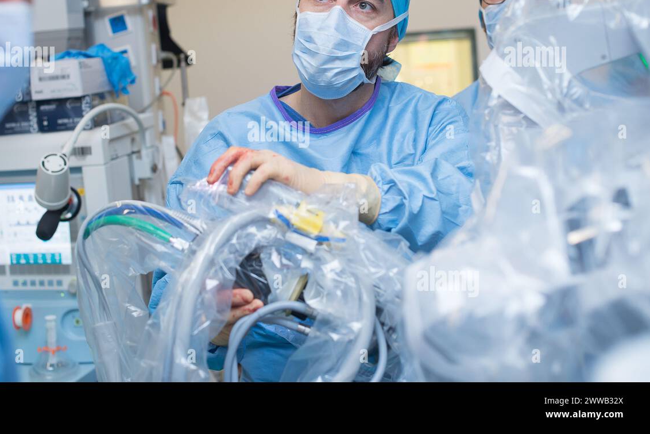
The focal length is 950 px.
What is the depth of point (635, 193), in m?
1.250
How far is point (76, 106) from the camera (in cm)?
255.7
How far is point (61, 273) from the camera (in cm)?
255.6
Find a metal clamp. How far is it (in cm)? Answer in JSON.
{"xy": [119, 2], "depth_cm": 281.1}
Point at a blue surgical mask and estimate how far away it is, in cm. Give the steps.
Location: (333, 52)
Opposite edges: (309, 90), (351, 19)
Span in the image = sqrt((351 - 309)^2 + (90 - 19)^2) = 82 px
Actual span: about 17.7 cm
Depth = focal length * actual span / span in the image = 950 * 17.7 / 82 = 205.1 cm
